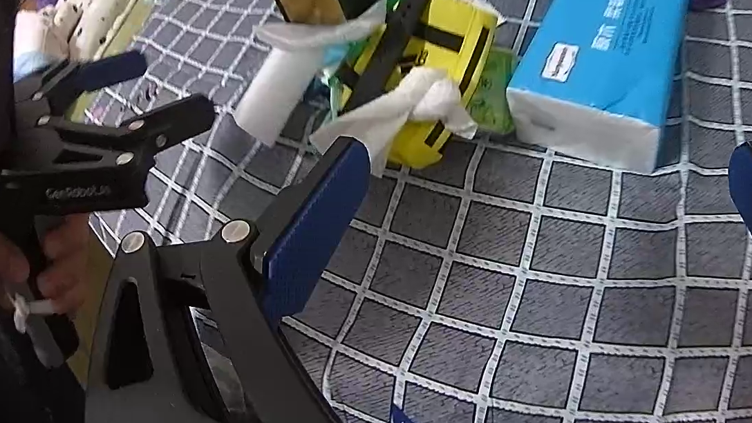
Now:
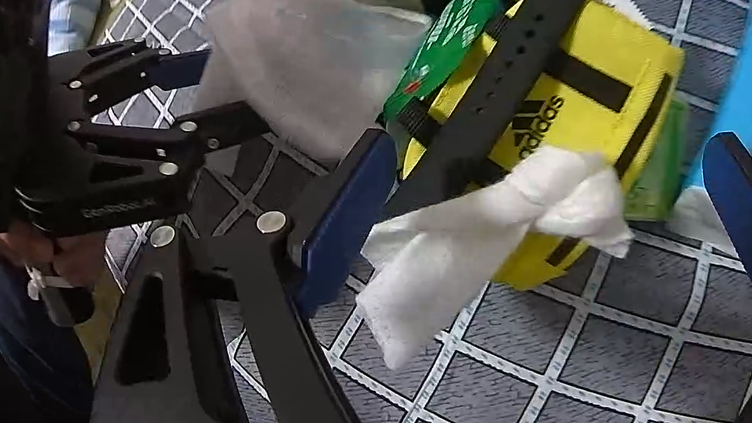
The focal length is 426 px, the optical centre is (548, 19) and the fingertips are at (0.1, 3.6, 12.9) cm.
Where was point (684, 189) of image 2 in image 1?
[508, 98]
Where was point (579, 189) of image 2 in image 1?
[432, 86]
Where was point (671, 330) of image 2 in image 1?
[530, 207]
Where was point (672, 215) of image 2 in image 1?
[515, 126]
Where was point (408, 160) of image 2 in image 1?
[343, 99]
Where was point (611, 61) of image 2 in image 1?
[450, 23]
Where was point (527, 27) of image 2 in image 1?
[402, 12]
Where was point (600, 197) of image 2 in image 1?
[445, 89]
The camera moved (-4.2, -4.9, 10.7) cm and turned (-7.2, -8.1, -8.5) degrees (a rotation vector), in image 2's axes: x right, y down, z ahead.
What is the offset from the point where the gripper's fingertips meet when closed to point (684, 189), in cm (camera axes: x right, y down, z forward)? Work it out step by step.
Same point in image 1: (508, 98)
Lens distortion: too large to triangulate
Depth by eye ≈ 13.8 cm
Right of the camera ≈ 4.9 cm
Down from the camera ≈ 6.0 cm
Offset = (right, down, depth) - fingertips = (4.9, 6.0, 13.8) - (0.1, 3.6, 12.9) = (4.8, 2.4, 0.9) cm
Between the fingers? no
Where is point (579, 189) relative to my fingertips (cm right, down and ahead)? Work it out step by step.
Same point in image 1: (432, 86)
Lens distortion: small
With the camera's turn undone = (432, 86) rotated by (7.2, 8.1, 8.5) degrees = (491, 18)
Shift in y = 18 - 189 = -171 px
Pixels from centre = 18 - 19 = -1 px
Depth = (focal length · move down - pixels from centre · move ahead) / shift = (426 · (-4.9) - (-1) · 10.7) / (-171) = (-2087.4 - (-10.7)) / (-171) = -2076.7 / (-171) = 12.1 cm
Right of the camera ≈ 0.9 cm
Down from the camera ≈ 5.1 cm
Offset = (right, down, depth) - fingertips = (0.9, 5.1, 12.1) - (0.1, 3.6, 12.9) = (0.8, 1.5, -0.8) cm
Between the fingers? maybe
